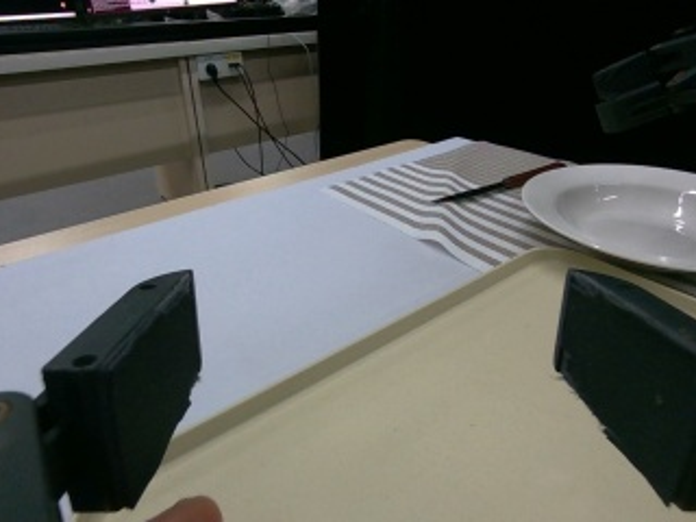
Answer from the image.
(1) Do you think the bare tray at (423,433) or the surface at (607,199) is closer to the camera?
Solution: the bare tray at (423,433)
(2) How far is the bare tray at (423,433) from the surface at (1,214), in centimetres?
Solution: approx. 189 centimetres
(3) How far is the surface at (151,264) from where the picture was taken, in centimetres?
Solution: approx. 41 centimetres
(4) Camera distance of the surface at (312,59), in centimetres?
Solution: approx. 191 centimetres
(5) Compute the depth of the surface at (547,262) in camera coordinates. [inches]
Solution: approx. 15 inches
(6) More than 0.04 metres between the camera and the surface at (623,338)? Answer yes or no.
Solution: yes
